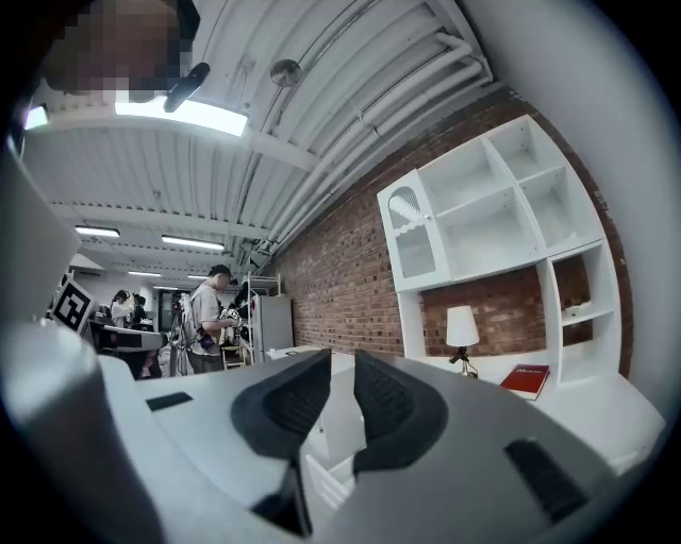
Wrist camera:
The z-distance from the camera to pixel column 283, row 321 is 2.41 m.
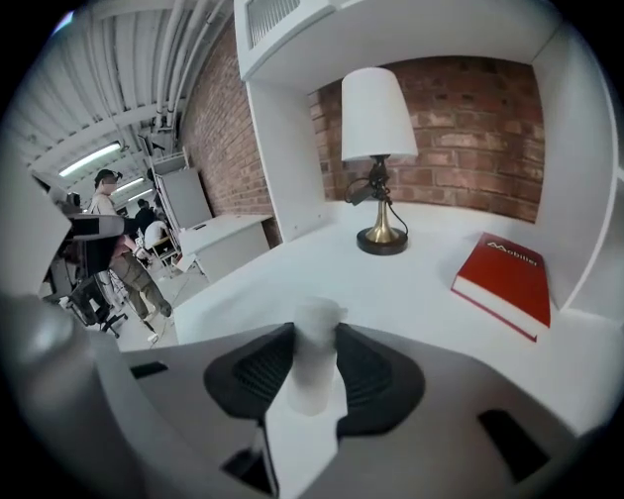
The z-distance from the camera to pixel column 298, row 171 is 0.46 m.
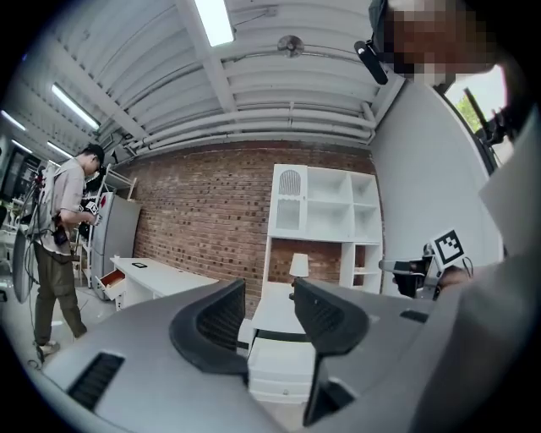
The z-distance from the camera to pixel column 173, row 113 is 1.40 m.
